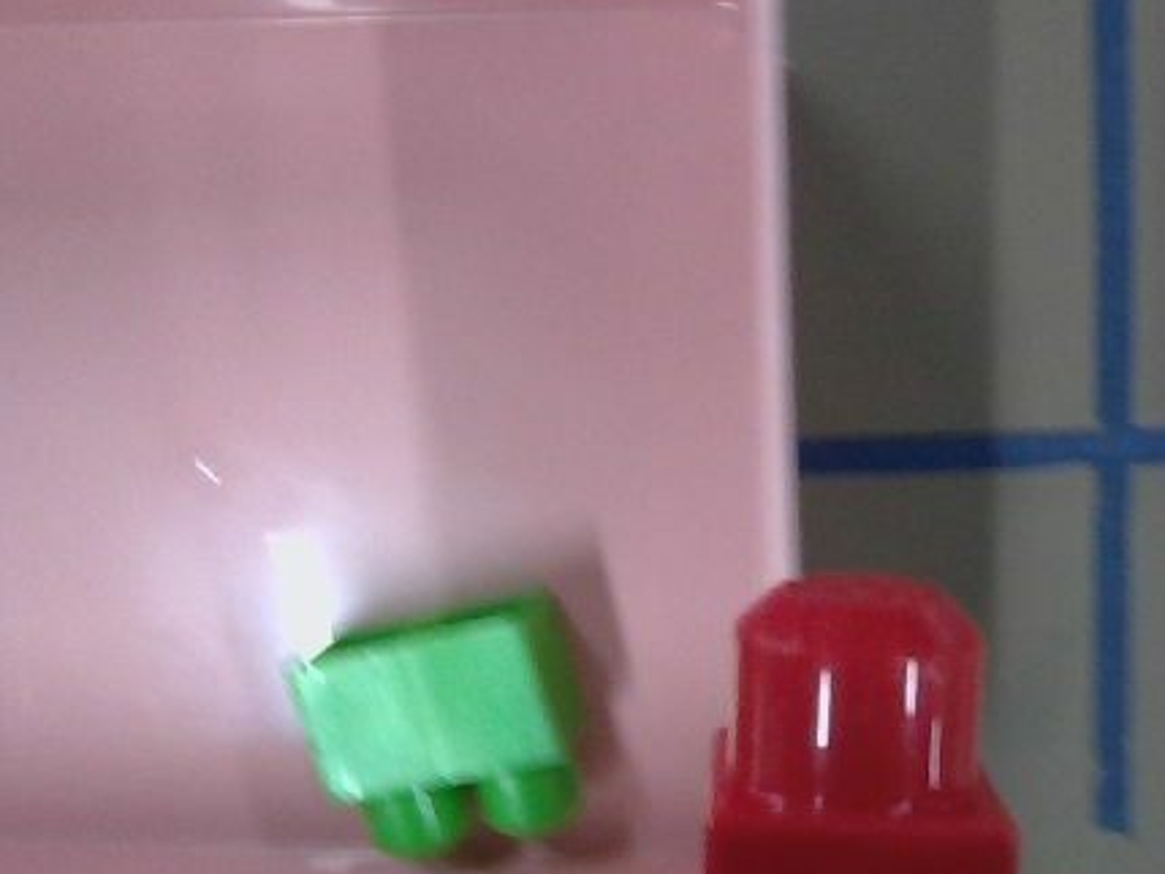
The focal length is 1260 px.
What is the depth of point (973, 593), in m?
0.336
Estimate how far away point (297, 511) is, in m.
0.344
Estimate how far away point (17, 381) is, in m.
0.343
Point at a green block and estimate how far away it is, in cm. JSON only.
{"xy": [441, 717], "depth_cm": 31.9}
